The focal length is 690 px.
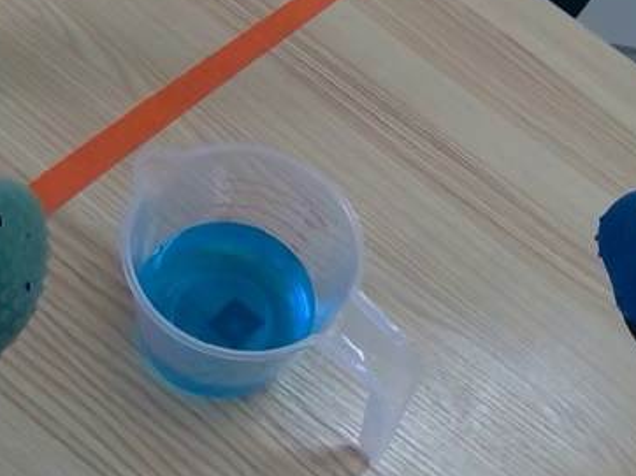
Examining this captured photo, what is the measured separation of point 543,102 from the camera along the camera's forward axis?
0.477 meters

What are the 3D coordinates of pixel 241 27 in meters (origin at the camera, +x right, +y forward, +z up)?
(-0.048, 0.440, 0.135)

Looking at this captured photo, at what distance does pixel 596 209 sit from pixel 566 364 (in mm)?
117

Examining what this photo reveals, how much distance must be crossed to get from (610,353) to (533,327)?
0.051m

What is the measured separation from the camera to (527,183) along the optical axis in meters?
0.436

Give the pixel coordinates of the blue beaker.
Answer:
(239, 278)

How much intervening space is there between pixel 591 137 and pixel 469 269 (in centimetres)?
16.0

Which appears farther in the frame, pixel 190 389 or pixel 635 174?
pixel 635 174

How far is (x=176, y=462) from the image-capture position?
30.9cm

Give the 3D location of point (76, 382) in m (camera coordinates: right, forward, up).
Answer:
(-0.105, 0.316, -0.062)

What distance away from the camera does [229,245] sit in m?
0.332

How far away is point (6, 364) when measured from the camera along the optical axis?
31.2 cm

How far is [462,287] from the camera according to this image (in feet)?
1.268

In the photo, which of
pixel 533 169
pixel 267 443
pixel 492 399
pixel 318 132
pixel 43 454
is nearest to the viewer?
pixel 43 454

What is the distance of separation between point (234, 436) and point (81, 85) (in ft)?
0.687

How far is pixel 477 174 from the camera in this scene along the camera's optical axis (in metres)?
0.429

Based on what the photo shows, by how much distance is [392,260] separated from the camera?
1.259 feet

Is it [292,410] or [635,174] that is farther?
[635,174]
